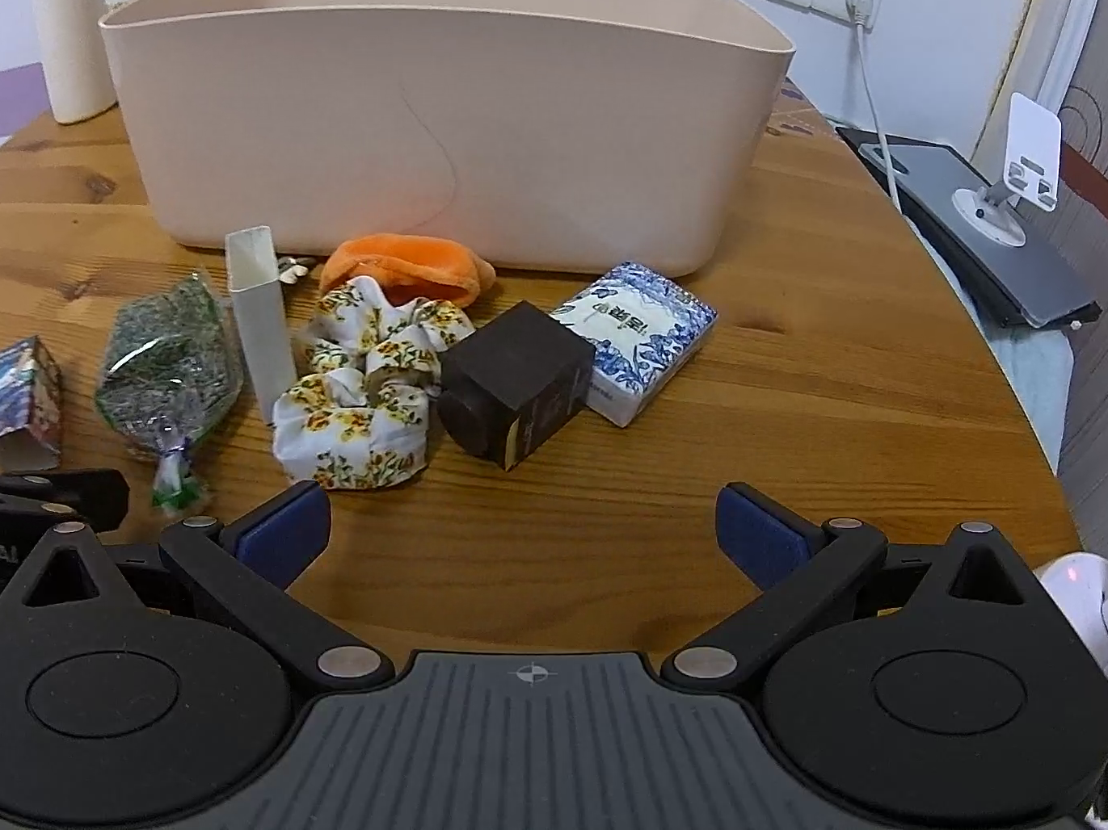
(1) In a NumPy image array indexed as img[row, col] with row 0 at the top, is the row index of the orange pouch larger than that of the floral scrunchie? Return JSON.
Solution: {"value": "no"}
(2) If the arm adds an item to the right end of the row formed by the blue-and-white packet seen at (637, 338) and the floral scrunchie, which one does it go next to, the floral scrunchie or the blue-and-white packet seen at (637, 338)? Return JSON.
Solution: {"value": "the blue-and-white packet"}
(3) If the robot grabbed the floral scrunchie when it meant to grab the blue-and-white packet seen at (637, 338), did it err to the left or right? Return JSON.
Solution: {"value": "left"}
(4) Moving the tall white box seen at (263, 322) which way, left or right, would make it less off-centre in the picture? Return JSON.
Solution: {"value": "right"}
